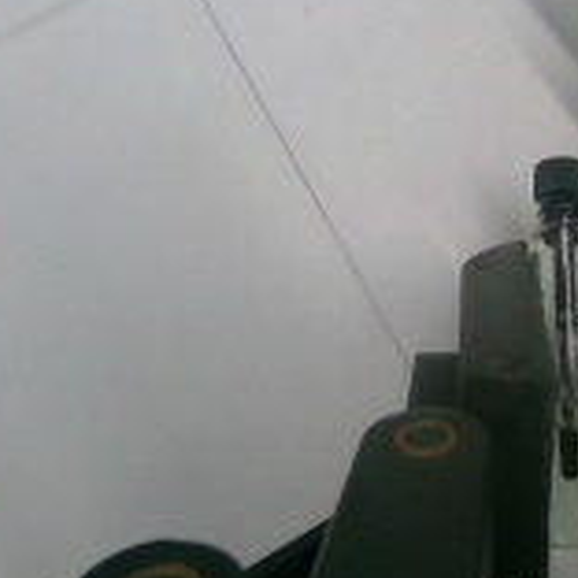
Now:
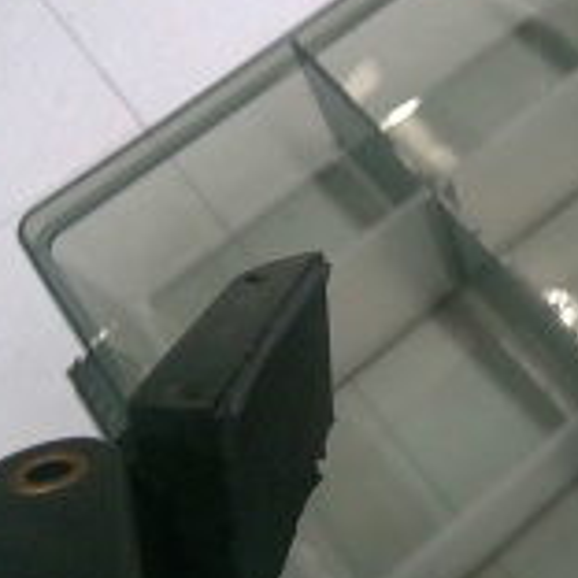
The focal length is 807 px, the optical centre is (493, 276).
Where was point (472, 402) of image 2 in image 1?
out of view
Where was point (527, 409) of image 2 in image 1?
out of view
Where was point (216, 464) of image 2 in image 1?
on the gripper
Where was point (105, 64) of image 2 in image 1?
out of view
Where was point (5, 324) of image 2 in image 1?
out of view
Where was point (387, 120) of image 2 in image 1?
out of view
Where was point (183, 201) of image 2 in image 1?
out of view
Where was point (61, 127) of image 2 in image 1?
out of view
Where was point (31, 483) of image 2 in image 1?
on the gripper
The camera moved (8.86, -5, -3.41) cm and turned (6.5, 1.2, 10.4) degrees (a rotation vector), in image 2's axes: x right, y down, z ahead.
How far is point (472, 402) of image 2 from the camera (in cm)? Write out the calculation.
Same point in image 1: out of view, so can't triangulate
Depth ≈ 16.8 cm
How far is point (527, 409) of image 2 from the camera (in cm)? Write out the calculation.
Same point in image 1: out of view, so can't triangulate
Depth ≈ 16.6 cm
